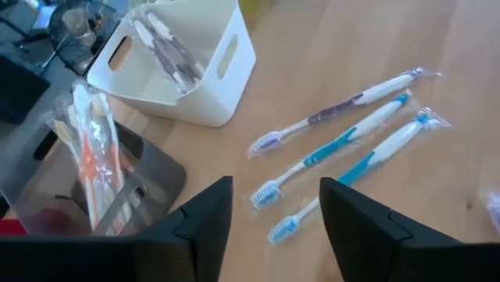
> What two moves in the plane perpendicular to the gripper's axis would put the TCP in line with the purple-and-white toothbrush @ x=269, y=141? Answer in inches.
0.3in to the right, 1.5in down
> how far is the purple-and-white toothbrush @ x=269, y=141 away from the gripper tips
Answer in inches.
6.7in
